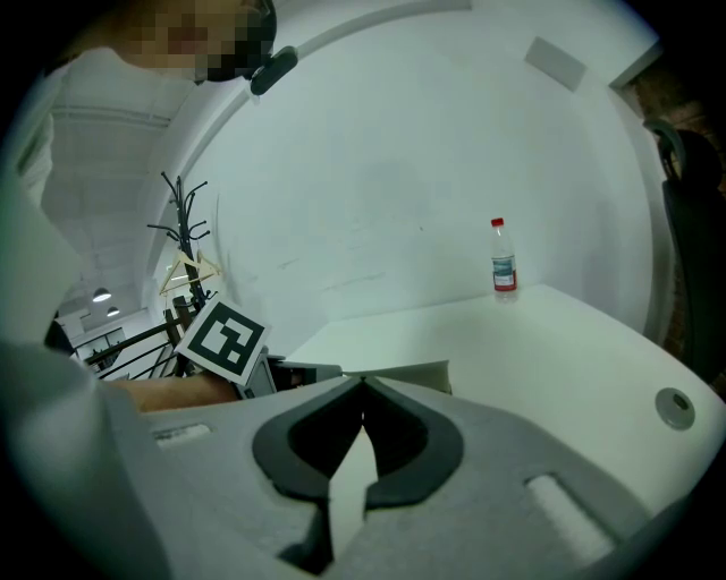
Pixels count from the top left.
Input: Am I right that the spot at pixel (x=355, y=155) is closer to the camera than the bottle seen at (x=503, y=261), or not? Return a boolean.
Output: False
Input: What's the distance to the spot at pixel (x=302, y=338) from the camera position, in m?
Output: 0.812 meters.
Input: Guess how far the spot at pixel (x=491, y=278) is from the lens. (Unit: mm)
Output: 478 millimeters.
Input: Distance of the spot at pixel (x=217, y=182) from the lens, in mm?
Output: 808 millimeters.
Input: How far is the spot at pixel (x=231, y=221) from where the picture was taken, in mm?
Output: 814 millimeters.
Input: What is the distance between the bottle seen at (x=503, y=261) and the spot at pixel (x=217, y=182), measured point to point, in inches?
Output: 59.8 inches.
